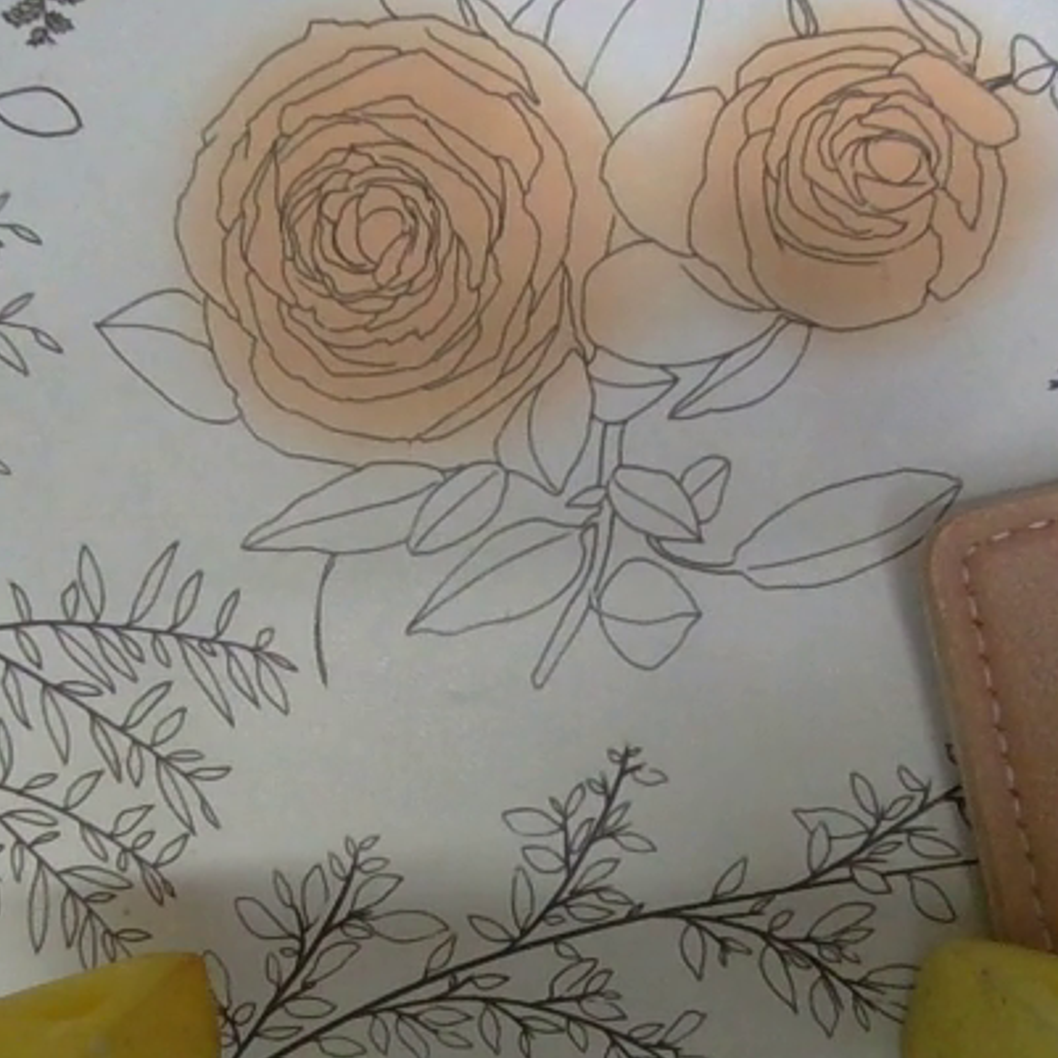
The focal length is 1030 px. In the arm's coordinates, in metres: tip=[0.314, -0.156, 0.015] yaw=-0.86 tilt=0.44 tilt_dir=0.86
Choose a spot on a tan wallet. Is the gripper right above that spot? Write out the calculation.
Tan wallet: pixel (1051, 679)
Going straight down, the gripper lands at: (573, 989)
Error right in the image: about 0.042 m
Error up in the image: about 0.029 m
Image right, in the arm's axes = (cos(yaw), sin(yaw)) = (cos(-0.86), sin(-0.86)) = (0.652, -0.758)
Image up, in the arm's axes = (-sin(yaw), cos(yaw)) = (0.758, 0.652)
Move = error right * image right + error up * image up = 0.042 * (0.652, -0.758) + 0.029 * (0.758, 0.652) = (0.049, -0.013) m
Goal = tip + move = (0.314, -0.156) + (0.049, -0.013) = (0.363, -0.169) m
Length of the move = sqrt(0.049^2 + (-0.013)^2) = 0.051 m
Lined up (within 0.02 m)? 0.051 >= 0.02, so no
